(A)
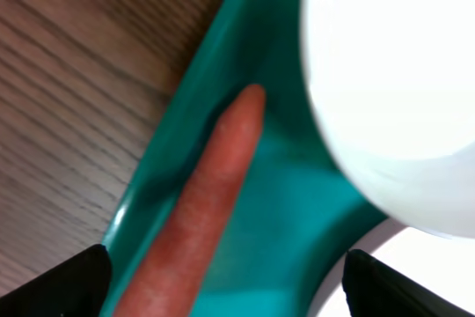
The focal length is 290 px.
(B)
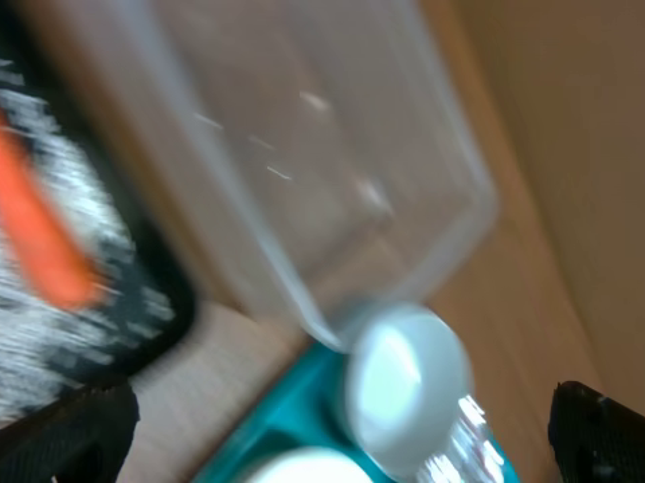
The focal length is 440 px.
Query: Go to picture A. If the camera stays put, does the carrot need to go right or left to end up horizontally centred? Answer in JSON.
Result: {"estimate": "right"}
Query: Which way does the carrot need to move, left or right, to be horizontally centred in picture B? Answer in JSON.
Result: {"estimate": "right"}
